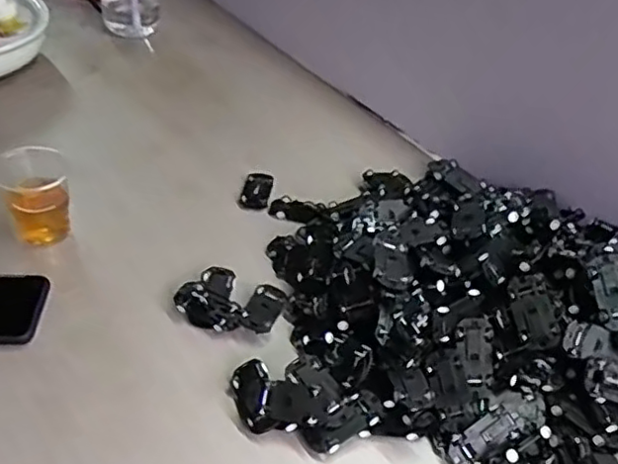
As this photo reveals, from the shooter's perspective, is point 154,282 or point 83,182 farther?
point 83,182

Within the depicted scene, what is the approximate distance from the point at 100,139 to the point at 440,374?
539 millimetres

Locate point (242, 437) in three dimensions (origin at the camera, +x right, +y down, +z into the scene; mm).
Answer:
(-52, 163, 490)

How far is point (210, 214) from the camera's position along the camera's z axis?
0.702 m

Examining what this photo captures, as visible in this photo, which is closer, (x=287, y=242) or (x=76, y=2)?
(x=287, y=242)

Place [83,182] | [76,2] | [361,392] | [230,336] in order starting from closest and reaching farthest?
[361,392] → [230,336] → [83,182] → [76,2]

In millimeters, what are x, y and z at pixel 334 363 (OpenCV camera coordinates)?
(22, 109, 516)

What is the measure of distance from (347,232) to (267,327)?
116mm

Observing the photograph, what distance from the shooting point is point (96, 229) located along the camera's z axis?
67.6 centimetres

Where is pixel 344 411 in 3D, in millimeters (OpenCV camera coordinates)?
(28, 141, 488)

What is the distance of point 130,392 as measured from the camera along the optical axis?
0.516m

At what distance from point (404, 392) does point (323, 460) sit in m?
0.081

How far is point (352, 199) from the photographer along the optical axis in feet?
2.294

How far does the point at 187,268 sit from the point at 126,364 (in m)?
0.115

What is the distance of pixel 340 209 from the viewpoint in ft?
2.255

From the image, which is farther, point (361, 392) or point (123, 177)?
point (123, 177)

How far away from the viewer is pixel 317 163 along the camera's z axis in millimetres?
760

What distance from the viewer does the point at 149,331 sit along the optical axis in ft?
1.834

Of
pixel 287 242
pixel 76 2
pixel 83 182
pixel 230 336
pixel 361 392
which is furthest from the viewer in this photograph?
pixel 76 2

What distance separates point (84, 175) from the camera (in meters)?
0.778

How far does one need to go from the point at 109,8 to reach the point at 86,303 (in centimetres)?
53.5

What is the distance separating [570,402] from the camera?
1.646 feet

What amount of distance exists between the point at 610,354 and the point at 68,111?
70.0 centimetres
